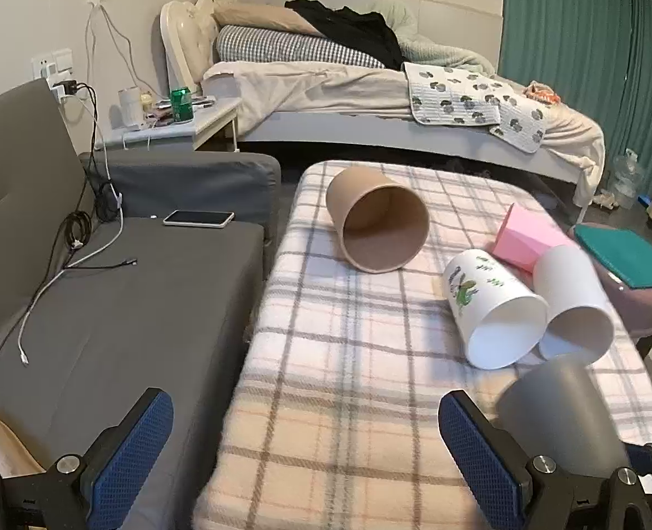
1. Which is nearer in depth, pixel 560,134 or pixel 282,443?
Pixel 282,443 is closest.
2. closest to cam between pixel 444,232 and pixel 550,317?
Looks like pixel 550,317.
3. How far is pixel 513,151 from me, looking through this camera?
About 53.4 inches.
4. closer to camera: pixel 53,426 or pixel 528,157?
That's pixel 53,426.
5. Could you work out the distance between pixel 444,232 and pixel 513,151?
It's about 51.4 inches.
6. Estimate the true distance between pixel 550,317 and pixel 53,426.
Somewhere around 24.5 inches.
